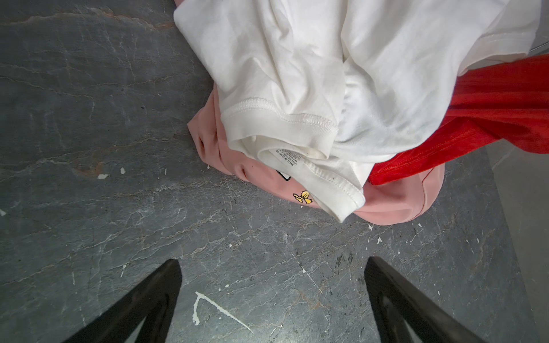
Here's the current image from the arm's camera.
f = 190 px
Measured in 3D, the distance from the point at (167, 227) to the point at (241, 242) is 73 millimeters.
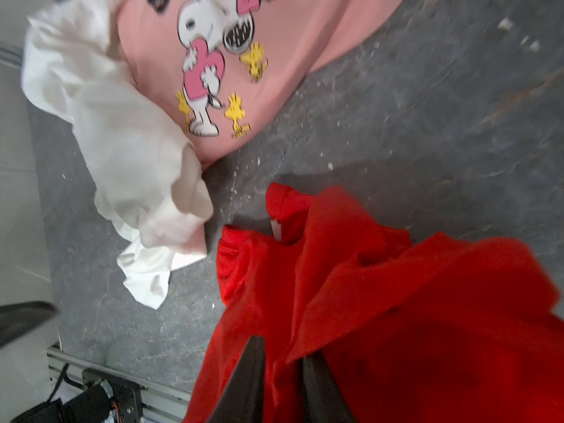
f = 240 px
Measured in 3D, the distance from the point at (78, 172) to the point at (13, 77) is 426 millimeters.
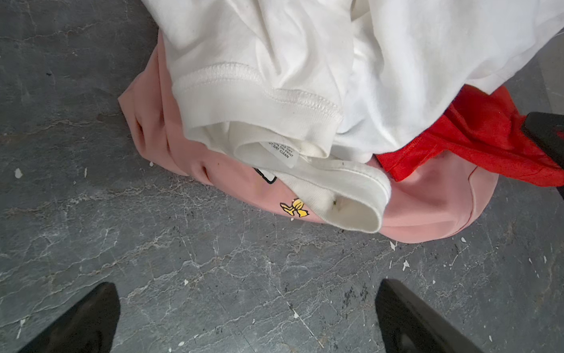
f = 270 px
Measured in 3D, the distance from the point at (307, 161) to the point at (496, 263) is 367 millimeters.
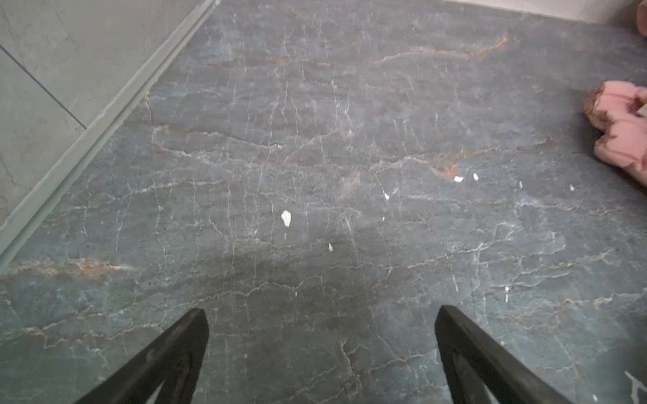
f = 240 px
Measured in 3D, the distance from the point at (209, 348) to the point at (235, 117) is 156 millimeters.
